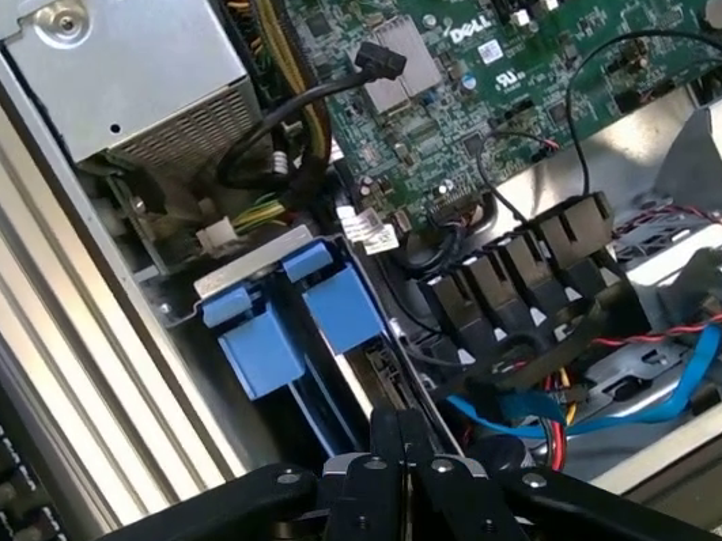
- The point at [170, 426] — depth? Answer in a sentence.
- The depth of the point at [170, 426] is 13.6 inches.
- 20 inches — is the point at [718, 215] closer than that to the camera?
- yes
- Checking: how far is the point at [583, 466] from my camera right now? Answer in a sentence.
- Measured from the camera, the point at [583, 466] is 8.1 inches away.
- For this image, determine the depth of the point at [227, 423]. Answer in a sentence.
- The point at [227, 423] has a depth from the camera of 7.3 inches.
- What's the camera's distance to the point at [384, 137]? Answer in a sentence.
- The camera sees the point at [384, 137] at a depth of 13.0 inches.
